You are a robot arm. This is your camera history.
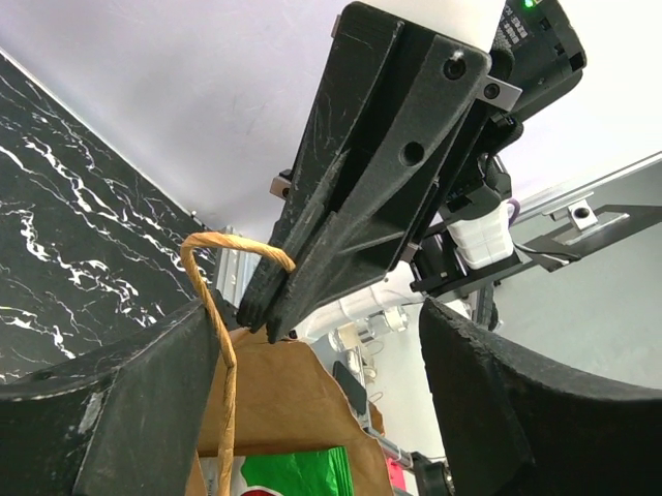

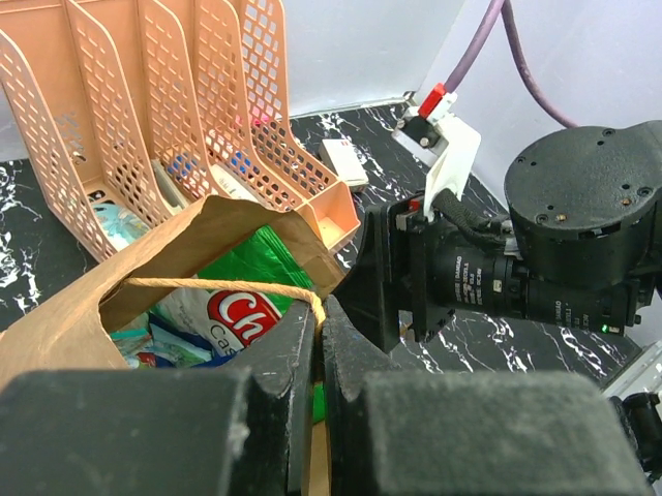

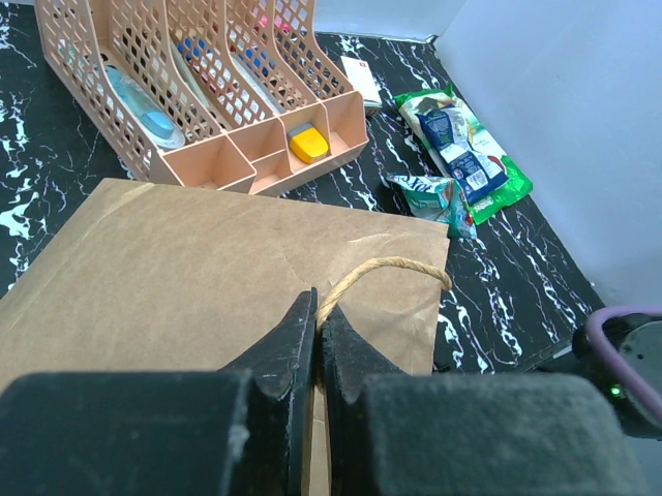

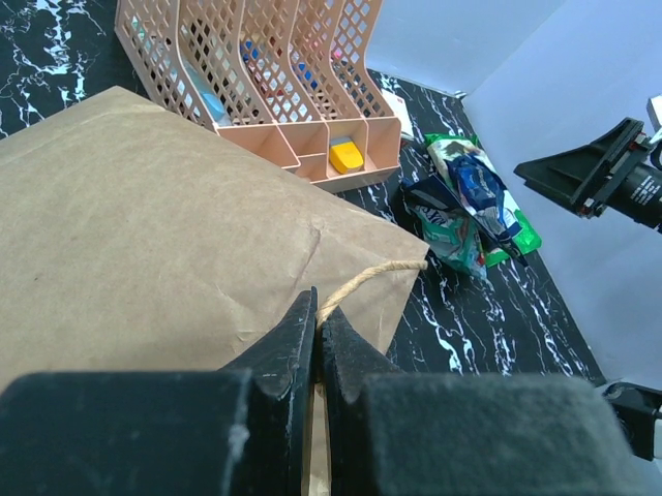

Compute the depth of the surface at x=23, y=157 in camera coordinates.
0.23 meters.
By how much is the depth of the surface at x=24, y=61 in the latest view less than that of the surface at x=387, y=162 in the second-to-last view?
0.24 meters.
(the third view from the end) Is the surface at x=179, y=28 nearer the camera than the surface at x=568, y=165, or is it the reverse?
The surface at x=568, y=165.
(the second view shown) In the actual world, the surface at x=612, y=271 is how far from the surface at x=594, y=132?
0.06 meters.
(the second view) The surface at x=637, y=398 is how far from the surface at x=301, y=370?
0.59 meters.
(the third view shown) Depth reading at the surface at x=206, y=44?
0.59 meters.
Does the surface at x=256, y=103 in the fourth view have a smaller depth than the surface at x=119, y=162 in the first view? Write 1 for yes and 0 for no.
1
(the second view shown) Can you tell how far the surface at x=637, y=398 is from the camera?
0.49 meters.
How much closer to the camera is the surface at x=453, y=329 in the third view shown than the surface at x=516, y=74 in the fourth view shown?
0.38 meters.
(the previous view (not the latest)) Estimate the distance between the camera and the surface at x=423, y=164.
0.72 meters.
